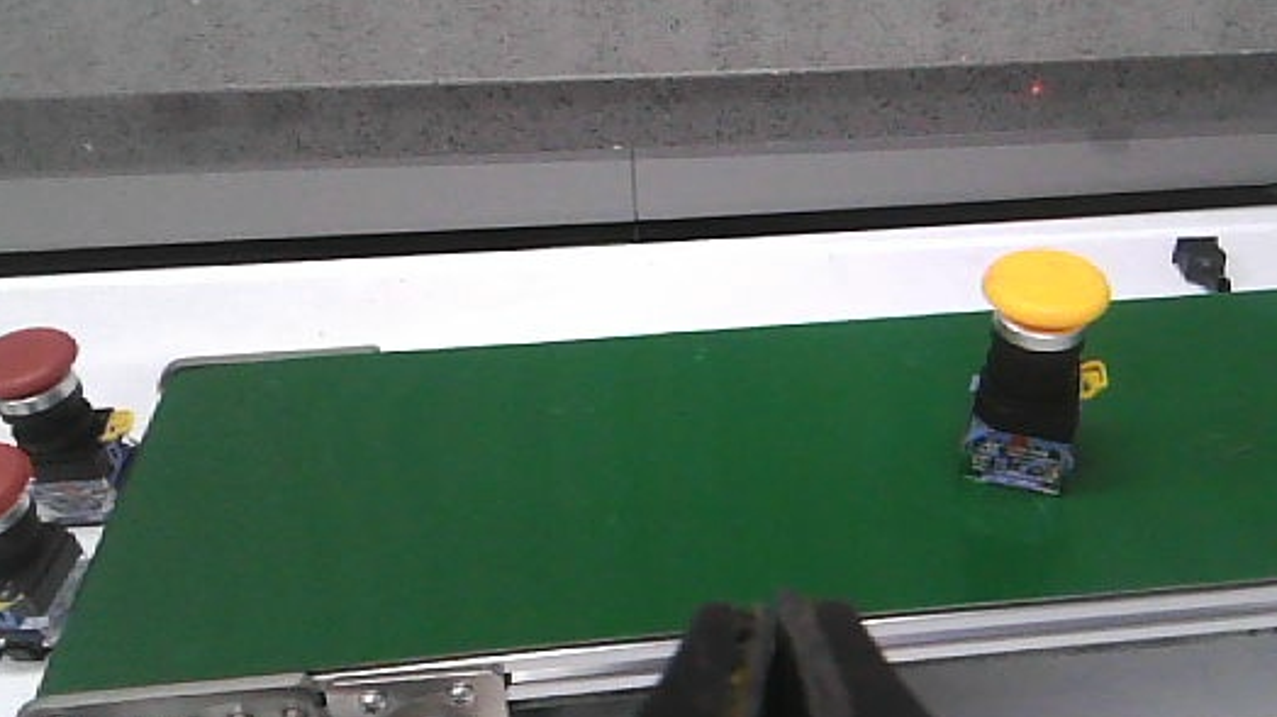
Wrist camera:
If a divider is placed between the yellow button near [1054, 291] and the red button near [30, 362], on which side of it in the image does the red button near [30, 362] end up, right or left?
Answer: left
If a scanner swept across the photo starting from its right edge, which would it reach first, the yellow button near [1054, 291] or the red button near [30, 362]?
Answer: the yellow button
